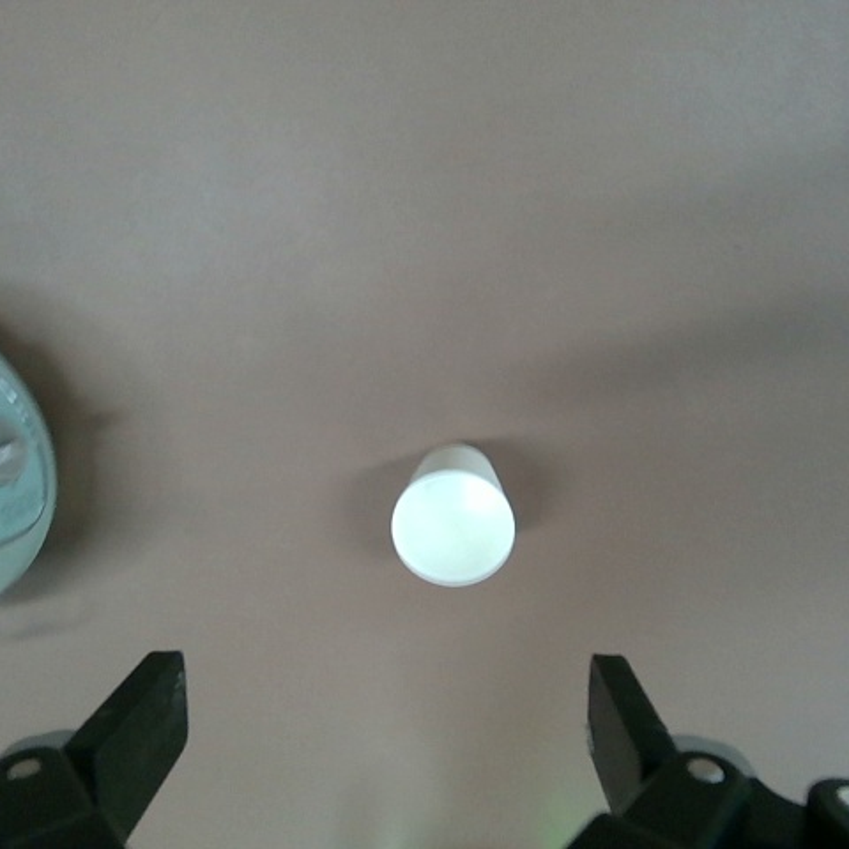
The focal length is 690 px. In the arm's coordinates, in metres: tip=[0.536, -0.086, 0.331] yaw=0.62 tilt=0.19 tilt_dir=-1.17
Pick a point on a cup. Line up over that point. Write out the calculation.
Cup: at (453, 520)
Where the gripper would land: (435, 389)
Offset right in the image ≈ 0.013 m
Offset up in the image ≈ -0.066 m
Image right, in the arm's axes = (cos(yaw), sin(yaw)) = (cos(0.62), sin(0.62)) = (0.814, 0.581)
Image up, in the arm's axes = (-sin(yaw), cos(yaw)) = (-0.581, 0.814)
Move = offset right · image right + offset up · image up = 0.013 · (0.814, 0.581) + (-0.066) · (-0.581, 0.814) = (0.049, -0.046) m
New position = tip + move = (0.536, -0.086) + (0.049, -0.046) = (0.585, -0.132) m
Length of the move = √(0.049² + (-0.046)²) = 0.067 m
Lined up before moving (within 0.02 m)? 0.067 ≥ 0.02, so no
